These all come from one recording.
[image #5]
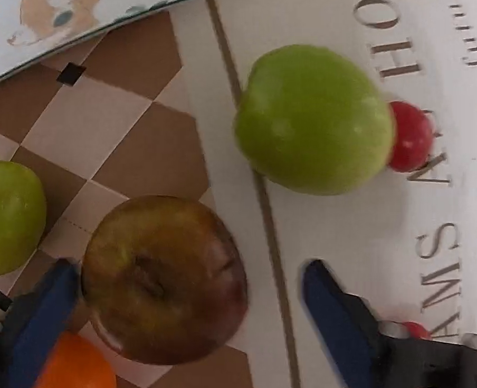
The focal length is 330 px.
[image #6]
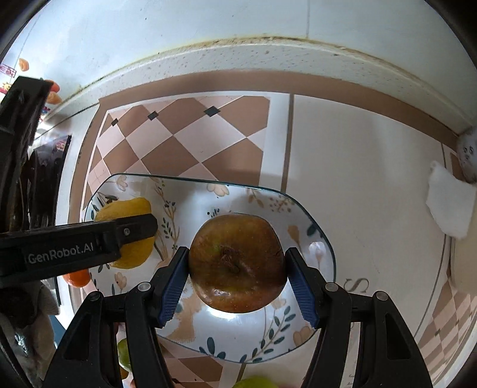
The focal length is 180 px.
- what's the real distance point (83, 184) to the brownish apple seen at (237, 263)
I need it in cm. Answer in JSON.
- {"value_cm": 28.6}
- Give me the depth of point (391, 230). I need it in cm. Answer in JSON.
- {"value_cm": 13.1}
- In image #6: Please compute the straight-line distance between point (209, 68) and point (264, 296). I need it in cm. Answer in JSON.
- {"value_cm": 23.7}
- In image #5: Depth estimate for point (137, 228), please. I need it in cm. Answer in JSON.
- {"value_cm": 10.0}
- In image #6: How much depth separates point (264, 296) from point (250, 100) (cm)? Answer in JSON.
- {"value_cm": 8.2}
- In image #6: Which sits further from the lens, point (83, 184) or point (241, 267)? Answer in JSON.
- {"value": "point (83, 184)"}
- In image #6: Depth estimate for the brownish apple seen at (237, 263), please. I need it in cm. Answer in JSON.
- {"value_cm": 9.2}
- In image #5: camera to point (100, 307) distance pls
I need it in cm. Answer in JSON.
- {"value_cm": 9.9}
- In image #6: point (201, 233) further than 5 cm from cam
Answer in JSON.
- {"value": true}
